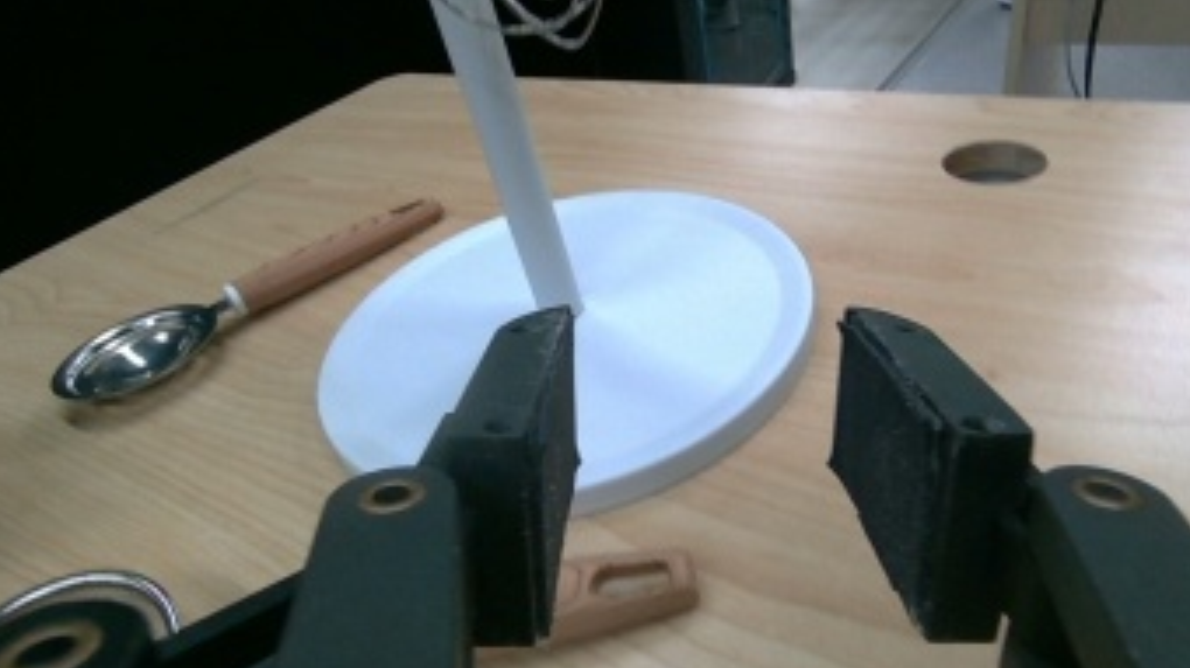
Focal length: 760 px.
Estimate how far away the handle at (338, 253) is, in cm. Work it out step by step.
Real span: about 12.3 cm
Endpoints: (229, 303), (443, 206)
Span in pixels = sqrt((443 - 229)^2 + (303 - 206)^2) = 235 px
Depth = focal length * real span / span in pixels = 760 * 12.3 / 235 = 39.8 cm
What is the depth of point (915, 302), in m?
0.308
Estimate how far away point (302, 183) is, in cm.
52.7
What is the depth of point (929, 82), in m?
2.164
